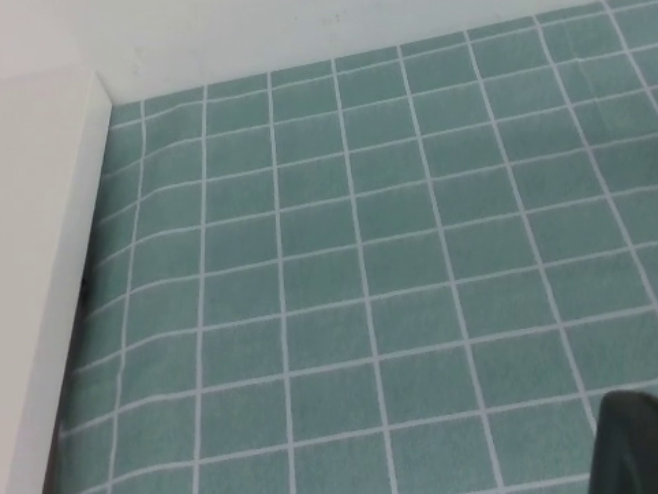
[request] Estimate the distance that separates the surface at [501, 433] and the surface at [21, 225].
[reply] I'd say 322 millimetres.
[request] When you look at this photo, can you tell me which of the two, the surface at [616, 344] or the surface at [21, 225], is positioned farther away from the camera that took it?
[reply] The surface at [21, 225] is more distant.
[request] Verify: the surface at [453, 429] has smaller depth from the camera than the surface at [628, 189]. Return a boolean.
[reply] true
[request] i need the depth for the surface at [501, 433]
[reply] Roughly 409 millimetres.
[request] The surface at [133, 300] vs the surface at [598, 381]: is the first one farther from the camera? Return a boolean.
[reply] true
[request] Using depth, how far is the surface at [628, 189] from the surface at [133, 300]?
[reply] Straight line: 309 millimetres.
